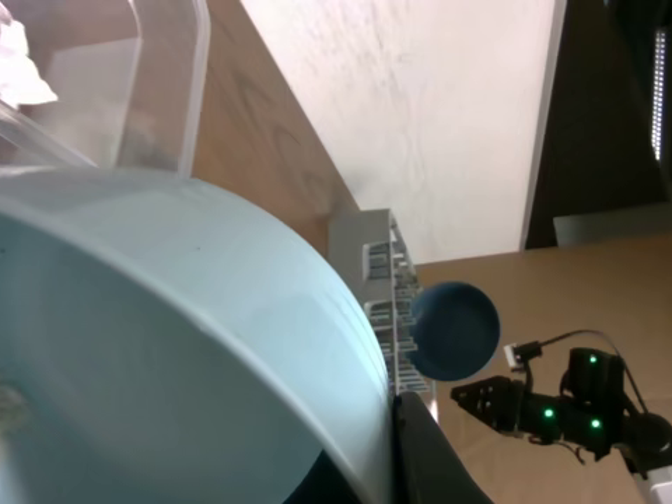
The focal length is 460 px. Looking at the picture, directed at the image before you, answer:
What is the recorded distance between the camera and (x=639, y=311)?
3.391 feet

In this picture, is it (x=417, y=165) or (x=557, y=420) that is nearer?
(x=557, y=420)

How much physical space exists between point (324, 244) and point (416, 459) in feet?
2.138

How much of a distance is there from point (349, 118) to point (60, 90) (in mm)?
510

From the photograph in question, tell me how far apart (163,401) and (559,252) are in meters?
1.209

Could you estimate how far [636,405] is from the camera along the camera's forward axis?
553 millimetres

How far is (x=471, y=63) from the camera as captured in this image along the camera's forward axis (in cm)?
60.5

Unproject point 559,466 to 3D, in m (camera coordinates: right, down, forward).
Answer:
(0.521, 0.503, 1.006)

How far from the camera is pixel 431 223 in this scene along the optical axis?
1028mm

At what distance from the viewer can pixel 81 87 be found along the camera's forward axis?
23.6 cm

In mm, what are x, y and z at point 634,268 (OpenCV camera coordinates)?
(758, 41, 1075)

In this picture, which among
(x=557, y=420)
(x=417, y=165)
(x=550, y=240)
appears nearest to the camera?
(x=557, y=420)

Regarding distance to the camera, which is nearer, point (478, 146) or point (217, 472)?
point (217, 472)

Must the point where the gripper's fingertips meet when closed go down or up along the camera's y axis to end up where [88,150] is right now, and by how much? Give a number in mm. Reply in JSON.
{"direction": "up", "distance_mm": 80}

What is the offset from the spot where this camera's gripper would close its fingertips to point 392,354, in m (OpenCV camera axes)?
(0.070, 0.108, 0.527)

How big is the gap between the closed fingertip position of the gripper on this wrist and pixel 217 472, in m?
0.064

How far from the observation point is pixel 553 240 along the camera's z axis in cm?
118.4

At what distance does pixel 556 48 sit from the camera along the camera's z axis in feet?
1.908

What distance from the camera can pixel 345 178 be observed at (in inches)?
33.88

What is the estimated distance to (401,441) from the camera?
70 mm

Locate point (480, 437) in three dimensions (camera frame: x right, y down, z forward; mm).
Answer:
(357, 456, 1083)

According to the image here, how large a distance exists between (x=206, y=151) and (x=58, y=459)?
32.7cm

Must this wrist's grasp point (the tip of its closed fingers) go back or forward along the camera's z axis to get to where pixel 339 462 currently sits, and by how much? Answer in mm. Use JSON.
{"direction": "back", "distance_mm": 34}

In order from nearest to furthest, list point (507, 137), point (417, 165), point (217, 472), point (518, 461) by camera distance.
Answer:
point (217, 472)
point (507, 137)
point (417, 165)
point (518, 461)

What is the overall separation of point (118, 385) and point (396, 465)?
0.088 m

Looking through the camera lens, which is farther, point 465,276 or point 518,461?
point 465,276

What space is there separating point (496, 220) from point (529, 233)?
15.7cm
